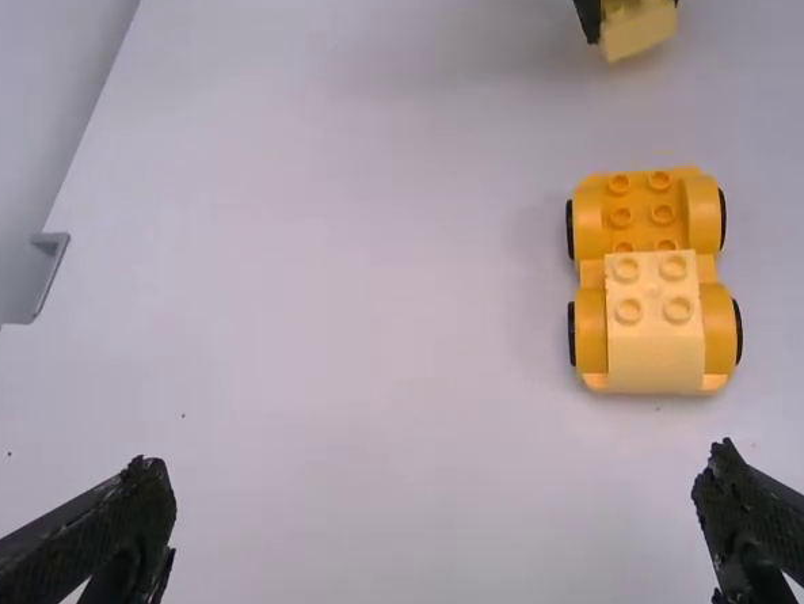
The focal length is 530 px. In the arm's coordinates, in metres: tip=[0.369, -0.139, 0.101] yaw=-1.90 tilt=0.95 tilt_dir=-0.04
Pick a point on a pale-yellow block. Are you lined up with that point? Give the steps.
Pale-yellow block: at (655, 337)
Spot straight below the gripper: (551, 516)
Offset right in the picture: about 0.047 m
Offset up in the picture: about 0.056 m
Picture right, in the arm's axes = (cos(yaw), sin(yaw)) = (cos(-1.90), sin(-1.90)) = (-0.323, -0.946)
Picture up, in the arm's axes = (-sin(yaw), cos(yaw)) = (0.946, -0.323)
Move = offset right * picture right + offset up * picture up = 0.047 * (-0.323, -0.946) + 0.056 * (0.946, -0.323) = (0.038, -0.063) m
Target = tip + move = (0.369, -0.139) + (0.038, -0.063) = (0.407, -0.202) m
Distance to move = sqrt(0.038^2 + (-0.063)^2) = 0.074 m
Lined up (within 0.02 m)? 0.074 >= 0.02, so no
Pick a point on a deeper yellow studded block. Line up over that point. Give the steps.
Deeper yellow studded block: at (637, 6)
Spot straight below the gripper: (551, 516)
Offset right in the picture: about 0.068 m
Offset up in the picture: about 0.215 m
Picture right, in the arm's axes = (cos(yaw), sin(yaw)) = (cos(-1.90), sin(-1.90)) = (-0.323, -0.946)
Picture up, in the arm's axes = (-sin(yaw), cos(yaw)) = (0.946, -0.323)
Move = offset right * picture right + offset up * picture up = 0.068 * (-0.323, -0.946) + 0.215 * (0.946, -0.323) = (0.181, -0.134) m
Target = tip + move = (0.369, -0.139) + (0.181, -0.134) = (0.550, -0.273) m
Distance to move = sqrt(0.181^2 + (-0.134)^2) = 0.225 m
Lined up before the move (within 0.02 m)? 0.225 >= 0.02, so no
